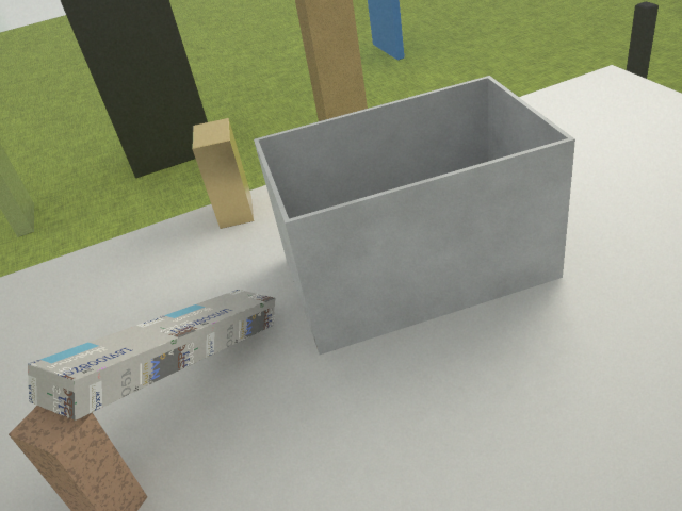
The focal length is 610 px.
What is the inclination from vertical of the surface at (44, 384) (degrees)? approximately 29°
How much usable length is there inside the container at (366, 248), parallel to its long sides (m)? approximately 0.224 m
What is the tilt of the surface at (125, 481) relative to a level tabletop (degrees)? approximately 90°
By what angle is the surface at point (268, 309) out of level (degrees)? approximately 90°
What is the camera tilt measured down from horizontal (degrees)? approximately 38°
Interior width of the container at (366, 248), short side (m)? approximately 0.136 m
